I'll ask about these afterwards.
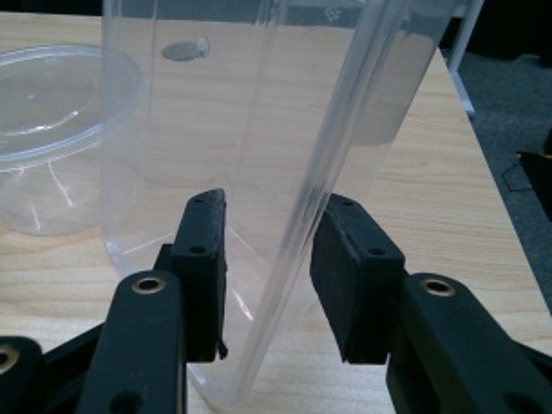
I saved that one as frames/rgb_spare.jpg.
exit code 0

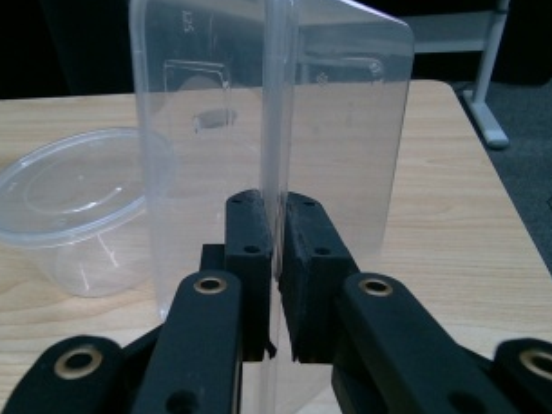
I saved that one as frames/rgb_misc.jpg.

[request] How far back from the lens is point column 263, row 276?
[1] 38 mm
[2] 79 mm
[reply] 2
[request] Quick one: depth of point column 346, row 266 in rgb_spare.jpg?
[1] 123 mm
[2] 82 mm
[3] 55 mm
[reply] 2
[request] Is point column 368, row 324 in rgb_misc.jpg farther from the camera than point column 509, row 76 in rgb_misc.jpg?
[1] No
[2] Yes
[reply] 1
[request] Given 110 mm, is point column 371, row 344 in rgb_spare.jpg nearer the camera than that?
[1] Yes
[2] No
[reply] 1
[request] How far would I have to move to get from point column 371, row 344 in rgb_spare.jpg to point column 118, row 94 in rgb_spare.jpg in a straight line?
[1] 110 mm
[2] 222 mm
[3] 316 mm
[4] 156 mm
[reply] 4
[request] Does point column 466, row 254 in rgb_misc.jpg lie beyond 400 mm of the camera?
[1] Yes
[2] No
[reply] 2
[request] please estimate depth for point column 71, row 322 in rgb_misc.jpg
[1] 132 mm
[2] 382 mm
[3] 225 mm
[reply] 3
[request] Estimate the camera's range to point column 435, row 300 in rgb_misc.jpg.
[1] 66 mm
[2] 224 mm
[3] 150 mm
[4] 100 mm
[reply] 2
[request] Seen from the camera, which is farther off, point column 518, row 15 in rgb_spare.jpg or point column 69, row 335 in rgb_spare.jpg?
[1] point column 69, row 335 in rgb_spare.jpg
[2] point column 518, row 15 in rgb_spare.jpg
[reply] 2
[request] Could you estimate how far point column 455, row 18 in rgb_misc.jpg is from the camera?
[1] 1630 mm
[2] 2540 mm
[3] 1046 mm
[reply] 1
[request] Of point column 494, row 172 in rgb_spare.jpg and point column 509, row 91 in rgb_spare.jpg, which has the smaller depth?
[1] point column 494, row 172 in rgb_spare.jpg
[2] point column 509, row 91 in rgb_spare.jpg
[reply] 1
